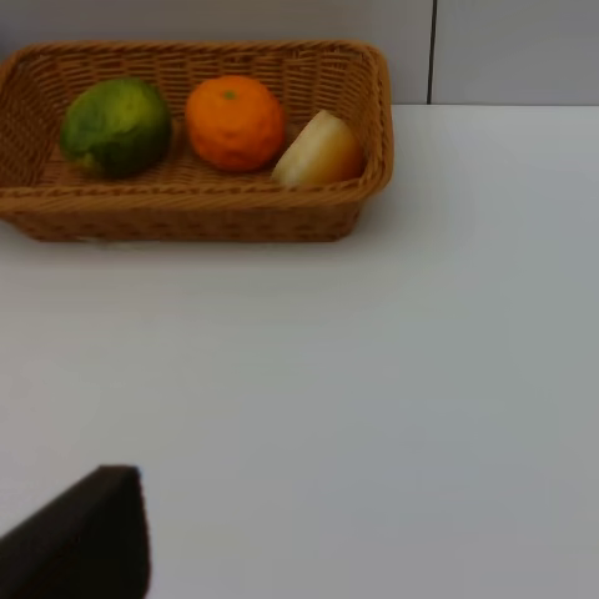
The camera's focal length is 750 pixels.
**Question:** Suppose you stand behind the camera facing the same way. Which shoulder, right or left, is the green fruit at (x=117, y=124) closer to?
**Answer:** left

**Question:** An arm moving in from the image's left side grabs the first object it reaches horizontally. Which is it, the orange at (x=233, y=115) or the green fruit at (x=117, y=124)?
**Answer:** the green fruit

